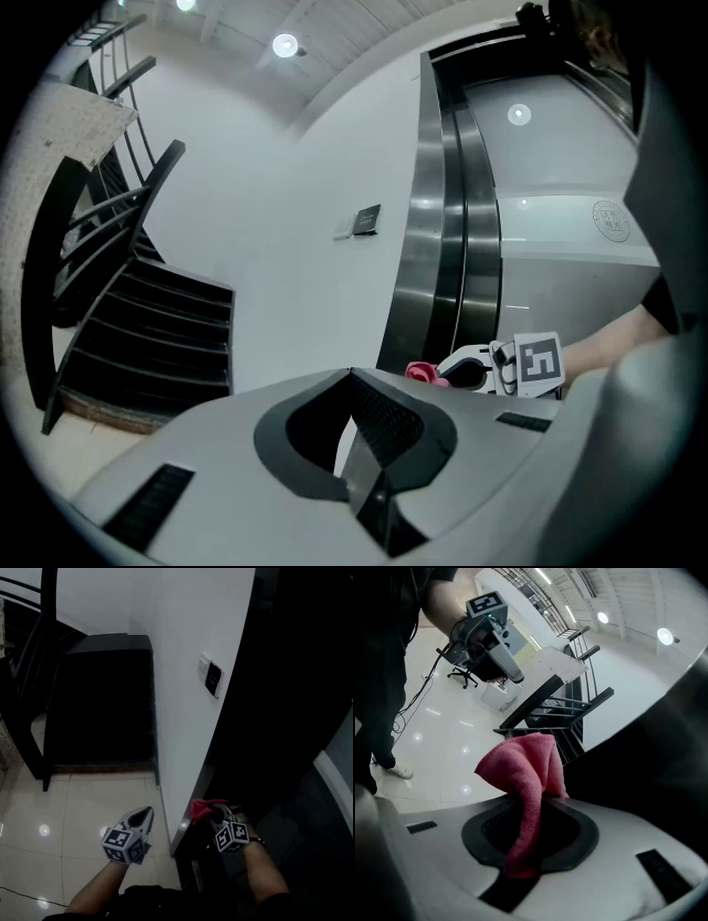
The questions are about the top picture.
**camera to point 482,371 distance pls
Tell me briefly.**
198 mm.

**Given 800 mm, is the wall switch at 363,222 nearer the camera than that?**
yes

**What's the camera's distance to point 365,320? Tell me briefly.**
Estimated at 361 mm.

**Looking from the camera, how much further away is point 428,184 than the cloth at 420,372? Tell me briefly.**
About 106 mm.

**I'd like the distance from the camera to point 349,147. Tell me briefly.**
About 745 mm from the camera.

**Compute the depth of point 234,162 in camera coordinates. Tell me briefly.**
2208 mm from the camera.

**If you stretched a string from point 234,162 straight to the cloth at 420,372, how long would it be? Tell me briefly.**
About 3660 mm apart.

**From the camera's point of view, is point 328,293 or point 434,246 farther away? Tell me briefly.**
Point 328,293, I'd say.

